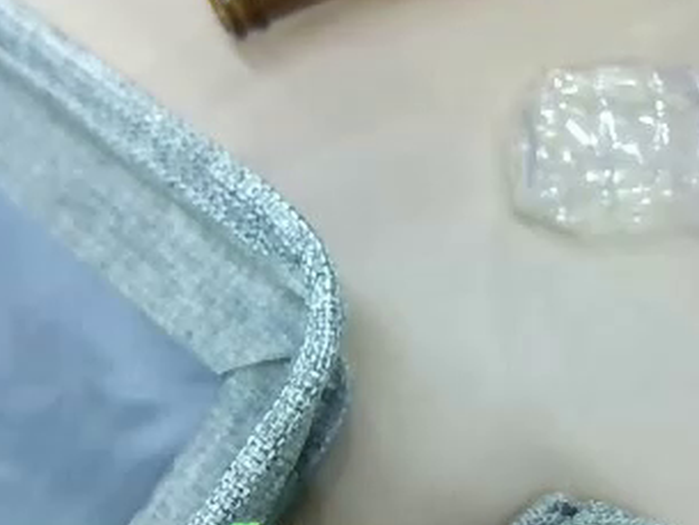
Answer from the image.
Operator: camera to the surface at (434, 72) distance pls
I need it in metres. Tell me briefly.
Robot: The estimated depth of the surface at (434, 72) from the camera is 0.280 m.
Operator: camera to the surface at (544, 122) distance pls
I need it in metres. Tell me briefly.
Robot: The estimated depth of the surface at (544, 122) from the camera is 0.248 m.
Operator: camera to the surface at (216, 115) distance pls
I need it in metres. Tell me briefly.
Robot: The estimated depth of the surface at (216, 115) from the camera is 0.278 m.
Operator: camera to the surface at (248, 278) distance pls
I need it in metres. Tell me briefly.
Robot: The estimated depth of the surface at (248, 278) from the camera is 0.245 m.
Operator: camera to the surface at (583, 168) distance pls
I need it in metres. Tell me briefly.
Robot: The estimated depth of the surface at (583, 168) from the camera is 0.252 m.
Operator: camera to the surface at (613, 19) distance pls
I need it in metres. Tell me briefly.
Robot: The estimated depth of the surface at (613, 19) from the camera is 0.284 m.
